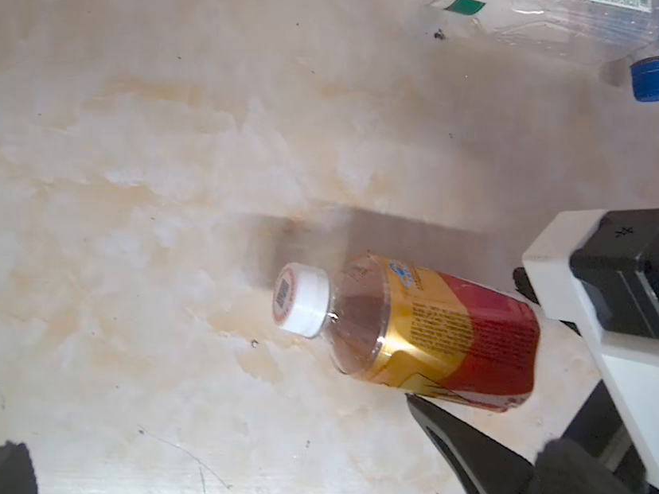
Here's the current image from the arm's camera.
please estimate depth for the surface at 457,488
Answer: 34.1 centimeters
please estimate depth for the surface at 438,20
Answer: 32.9 centimeters
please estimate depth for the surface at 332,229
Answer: 30.1 centimeters
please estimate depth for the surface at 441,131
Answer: 33.1 centimeters
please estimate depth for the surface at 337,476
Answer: 30.6 centimeters
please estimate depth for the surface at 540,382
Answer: 36.6 centimeters
